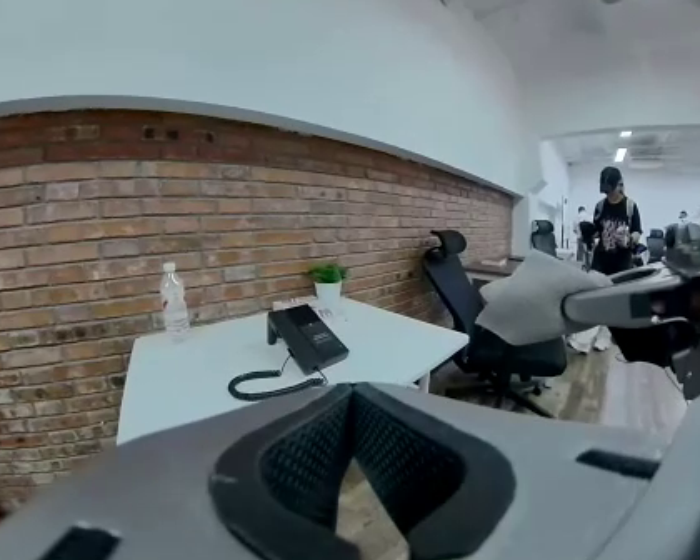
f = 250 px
Between the surface at (259, 360) and the surface at (154, 452), what's the distance?
A: 56.7 centimetres
B: 111.4 centimetres
C: 28.9 centimetres
Answer: A
i need the depth for the surface at (445, 107)
A: 67.2 centimetres
B: 127.1 centimetres
Answer: B
quick q: the surface at (497, 187) farther from cam than the surface at (387, 345)?
A: No
B: Yes
Answer: B
